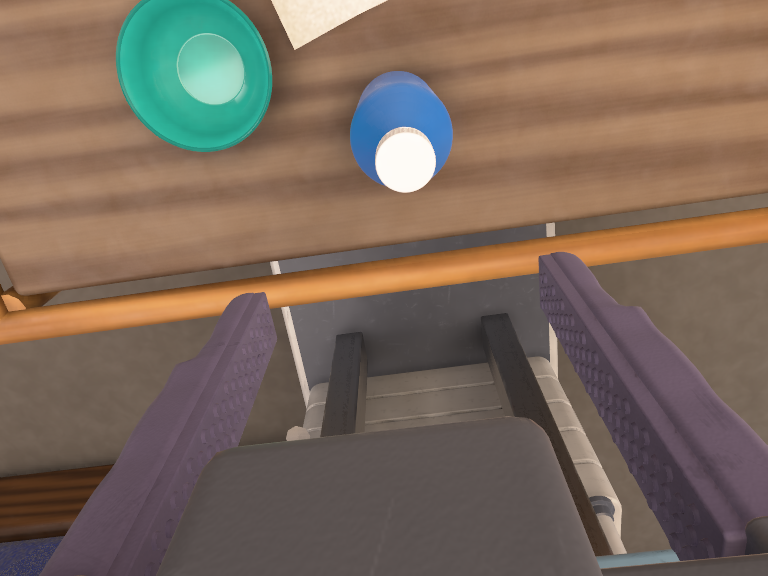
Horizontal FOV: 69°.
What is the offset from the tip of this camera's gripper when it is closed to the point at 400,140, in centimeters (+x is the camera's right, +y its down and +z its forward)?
(0.3, -8.4, 13.6)

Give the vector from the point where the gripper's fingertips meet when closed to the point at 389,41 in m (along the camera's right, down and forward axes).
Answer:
(-0.001, -0.218, 0.317)

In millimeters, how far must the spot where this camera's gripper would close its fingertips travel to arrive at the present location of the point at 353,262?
922

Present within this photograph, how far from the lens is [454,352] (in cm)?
117.2

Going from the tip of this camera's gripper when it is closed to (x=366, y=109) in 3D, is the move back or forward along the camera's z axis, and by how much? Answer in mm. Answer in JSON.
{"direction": "forward", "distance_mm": 198}

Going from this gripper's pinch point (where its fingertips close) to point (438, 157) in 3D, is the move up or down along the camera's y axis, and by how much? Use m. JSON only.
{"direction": "up", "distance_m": 0.089}

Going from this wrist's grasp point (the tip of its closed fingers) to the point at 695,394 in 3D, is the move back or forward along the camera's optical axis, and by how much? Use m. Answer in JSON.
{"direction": "back", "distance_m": 0.072}

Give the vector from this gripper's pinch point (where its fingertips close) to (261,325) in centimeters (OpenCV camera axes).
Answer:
(-4.1, 0.8, -0.9)

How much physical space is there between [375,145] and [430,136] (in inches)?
1.36

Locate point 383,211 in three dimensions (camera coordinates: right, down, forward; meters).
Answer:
(0.000, -0.075, 0.549)

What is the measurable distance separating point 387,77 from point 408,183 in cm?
15.9

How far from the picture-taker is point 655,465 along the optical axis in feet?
0.297

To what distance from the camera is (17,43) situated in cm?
48.6

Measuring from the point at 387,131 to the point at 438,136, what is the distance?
0.125 feet

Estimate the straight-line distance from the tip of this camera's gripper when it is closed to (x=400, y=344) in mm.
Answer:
1002

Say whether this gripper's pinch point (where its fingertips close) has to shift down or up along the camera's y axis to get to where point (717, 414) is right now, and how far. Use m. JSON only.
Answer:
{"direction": "down", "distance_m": 0.017}

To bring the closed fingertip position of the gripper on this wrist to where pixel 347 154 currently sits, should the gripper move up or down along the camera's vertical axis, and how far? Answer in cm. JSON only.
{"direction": "up", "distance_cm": 12.9}

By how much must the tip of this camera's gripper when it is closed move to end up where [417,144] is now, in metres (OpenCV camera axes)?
(0.013, -0.082, 0.137)

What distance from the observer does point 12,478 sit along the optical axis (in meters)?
1.572

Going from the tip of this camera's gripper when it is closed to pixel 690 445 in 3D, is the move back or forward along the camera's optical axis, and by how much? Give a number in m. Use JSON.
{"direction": "back", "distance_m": 0.083}
